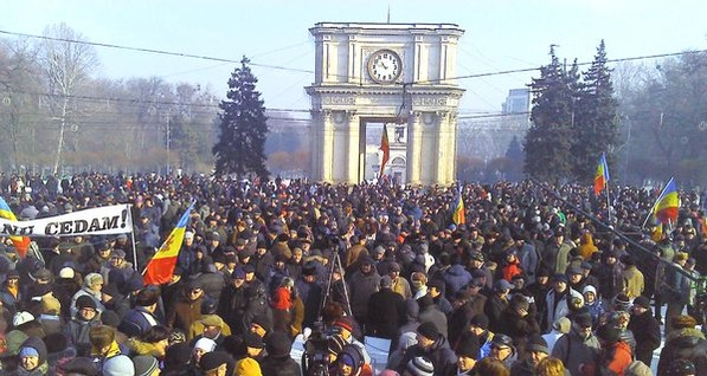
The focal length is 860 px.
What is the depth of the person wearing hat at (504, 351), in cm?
639.1
